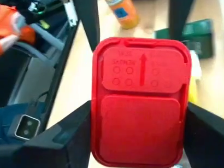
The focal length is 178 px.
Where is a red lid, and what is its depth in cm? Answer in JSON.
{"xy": [140, 101], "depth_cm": 8.5}
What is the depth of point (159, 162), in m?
0.088
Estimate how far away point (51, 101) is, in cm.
41.8
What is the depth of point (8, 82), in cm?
188.4
